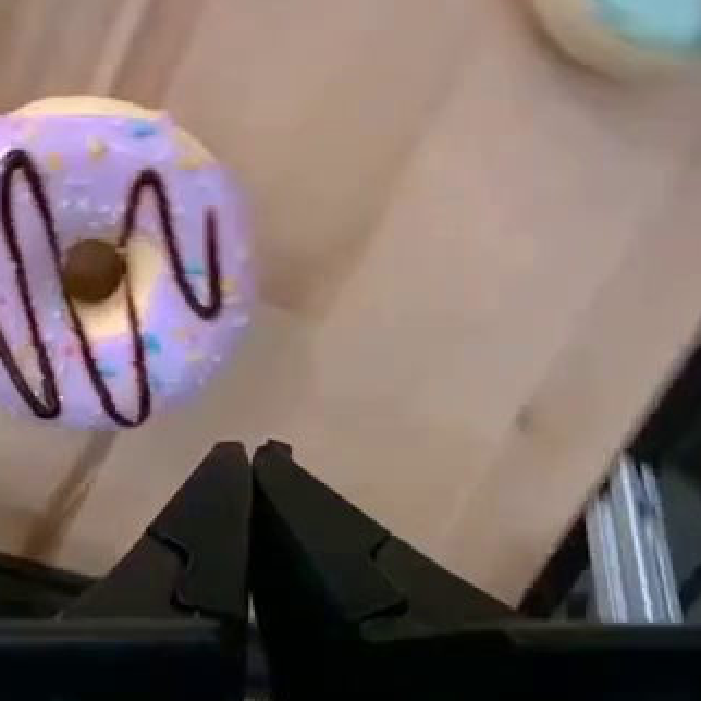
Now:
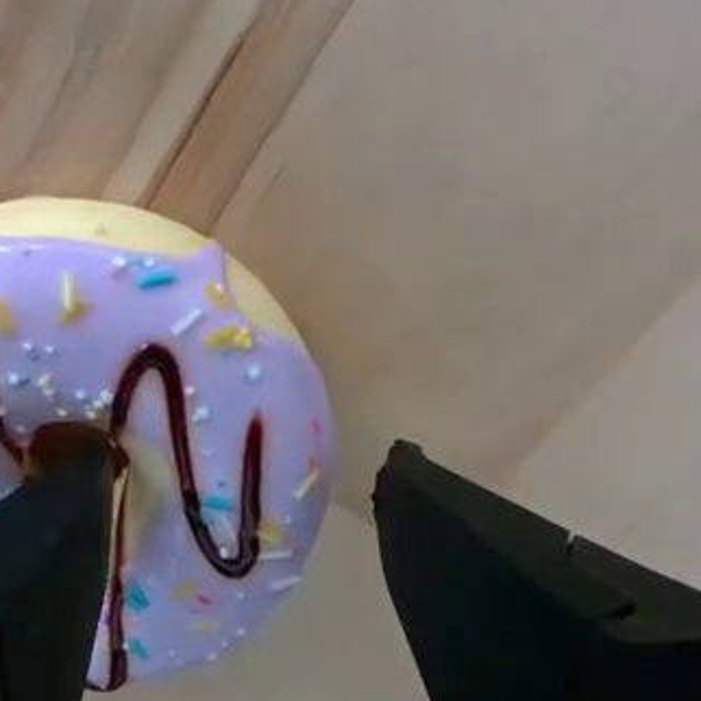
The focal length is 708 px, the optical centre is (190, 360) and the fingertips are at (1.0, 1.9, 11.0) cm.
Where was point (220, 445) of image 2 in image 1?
[191, 232]
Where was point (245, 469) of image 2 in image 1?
[207, 246]
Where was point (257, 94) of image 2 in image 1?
[170, 24]
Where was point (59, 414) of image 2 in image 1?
[92, 226]
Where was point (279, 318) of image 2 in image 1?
[208, 154]
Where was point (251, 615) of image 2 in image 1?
[221, 344]
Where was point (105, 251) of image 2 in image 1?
[110, 118]
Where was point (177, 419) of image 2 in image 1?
[165, 217]
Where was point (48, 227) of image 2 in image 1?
[73, 109]
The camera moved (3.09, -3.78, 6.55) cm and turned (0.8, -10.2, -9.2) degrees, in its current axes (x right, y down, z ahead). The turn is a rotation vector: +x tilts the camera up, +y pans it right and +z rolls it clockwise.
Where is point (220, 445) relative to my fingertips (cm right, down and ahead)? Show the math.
In image 1: (191, 232)
Lens distortion: small
With the camera's turn undone = (191, 232) rotated by (-0.8, 10.2, 9.2) degrees = (338, 252)
Disparity in y = 252 - 445 = -193 px
Pixels from centre = 252 - 360 = -108 px
Depth = (focal length · move down - pixels from centre · move ahead) / disparity = (708 · (-3.78) - (-108) · 6.55) / (-193) = (-2676.24 - (-707.4)) / (-193) = -1968.84 / (-193) = 10.2 cm
Right of the camera = (x - centre x) · depth / focal length = (220 - 190) · 10.2 / 708 = 0.4 cm
Down from the camera = (y - centre y) · depth / focal length = (445 - 360) · 10.2 / 708 = 1.2 cm
Offset = (right, down, depth) - fingertips = (0.4, 1.2, 10.2) - (1.0, 1.9, 11.0) = (-0.6, -0.7, -0.8) cm
Is that point where the fingertips would close? yes
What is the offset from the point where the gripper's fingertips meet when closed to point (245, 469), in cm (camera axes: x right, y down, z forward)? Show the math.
In image 1: (207, 246)
Lens distortion: small
With the camera's turn undone = (207, 246) rotated by (-0.8, 10.2, 9.2) degrees = (352, 268)
Disparity in y = 268 - 469 = -201 px
Pixels from centre = 268 - 360 = -92 px
Depth = (focal length · move down - pixels from centre · move ahead) / disparity = (708 · (-3.78) - (-92) · 6.55) / (-201) = (-2676.24 - (-602.6)) / (-201) = -2073.64 / (-201) = 10.3 cm
Right of the camera = (x - centre x) · depth / focal length = (245 - 190) · 10.3 / 708 = 0.8 cm
Down from the camera = (y - centre y) · depth / focal length = (469 - 360) · 10.3 / 708 = 1.6 cm
Offset = (right, down, depth) - fingertips = (0.8, 1.6, 10.3) - (1.0, 1.9, 11.0) = (-0.2, -0.3, -0.7) cm
Is that point where the fingertips would close? yes
